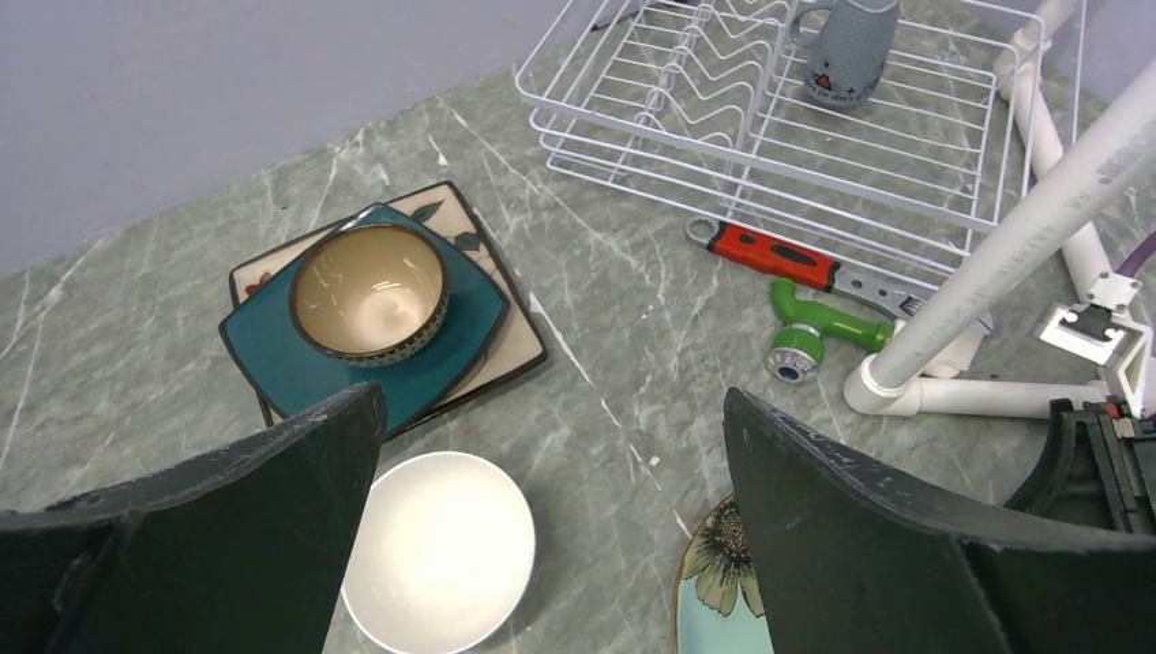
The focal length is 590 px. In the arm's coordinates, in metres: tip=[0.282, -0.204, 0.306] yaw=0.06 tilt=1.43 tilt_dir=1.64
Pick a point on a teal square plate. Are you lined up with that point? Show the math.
Teal square plate: pixel (295, 375)
Spot straight below the gripper: (578, 576)
Gap right in the picture ≈ -0.212 m
Gap up in the picture ≈ 0.133 m
Picture right, in the arm's axes = (cos(yaw), sin(yaw)) = (cos(0.06), sin(0.06)) = (0.998, 0.060)
Picture up, in the arm's axes = (-sin(yaw), cos(yaw)) = (-0.060, 0.998)
Move = gap right * picture right + gap up * picture up = -0.212 * (0.998, 0.060) + 0.133 * (-0.060, 0.998) = (-0.220, 0.120) m
New position = tip + move = (0.282, -0.204) + (-0.220, 0.120) = (0.062, -0.084) m
Length of the move = sqrt((-0.220)^2 + 0.120^2) = 0.251 m
Lined up (within 0.02 m)? 0.251 >= 0.02, so no
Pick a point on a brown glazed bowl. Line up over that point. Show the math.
Brown glazed bowl: pixel (371, 289)
Spot straight below the gripper: (578, 576)
Gap right in the picture ≈ -0.162 m
Gap up in the picture ≈ 0.199 m
Picture right, in the arm's axes = (cos(yaw), sin(yaw)) = (cos(0.06), sin(0.06)) = (0.998, 0.060)
Picture up, in the arm's axes = (-sin(yaw), cos(yaw)) = (-0.060, 0.998)
Move = gap right * picture right + gap up * picture up = -0.162 * (0.998, 0.060) + 0.199 * (-0.060, 0.998) = (-0.174, 0.189) m
New position = tip + move = (0.282, -0.204) + (-0.174, 0.189) = (0.108, -0.015) m
Length of the move = sqrt((-0.174)^2 + 0.189^2) = 0.257 m
Lined up to begin with (within 0.02 m)? 0.257 >= 0.02, so no
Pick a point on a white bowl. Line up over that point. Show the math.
White bowl: pixel (443, 545)
Spot straight below the gripper: (578, 576)
Gap right in the picture ≈ -0.088 m
Gap up in the picture ≈ 0.014 m
Picture right, in the arm's axes = (cos(yaw), sin(yaw)) = (cos(0.06), sin(0.06)) = (0.998, 0.060)
Picture up, in the arm's axes = (-sin(yaw), cos(yaw)) = (-0.060, 0.998)
Move = gap right * picture right + gap up * picture up = -0.088 * (0.998, 0.060) + 0.014 * (-0.060, 0.998) = (-0.089, 0.009) m
New position = tip + move = (0.282, -0.204) + (-0.089, 0.009) = (0.193, -0.195) m
Length of the move = sqrt((-0.089)^2 + 0.009^2) = 0.089 m
Lined up to begin with (within 0.02 m)? 0.089 >= 0.02, so no
